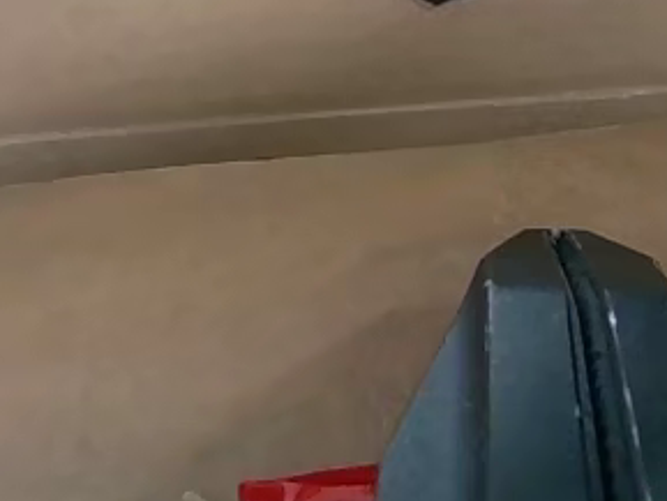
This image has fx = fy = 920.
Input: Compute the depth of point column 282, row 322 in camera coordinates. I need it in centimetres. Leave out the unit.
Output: 10.8
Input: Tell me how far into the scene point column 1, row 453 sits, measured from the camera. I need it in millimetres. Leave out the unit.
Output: 102
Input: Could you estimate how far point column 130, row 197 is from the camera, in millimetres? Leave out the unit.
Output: 138
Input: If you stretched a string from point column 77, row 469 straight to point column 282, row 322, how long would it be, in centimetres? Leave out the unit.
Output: 2.6
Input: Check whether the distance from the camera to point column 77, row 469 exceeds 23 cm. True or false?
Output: false
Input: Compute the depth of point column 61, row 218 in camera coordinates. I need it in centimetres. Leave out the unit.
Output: 13.7
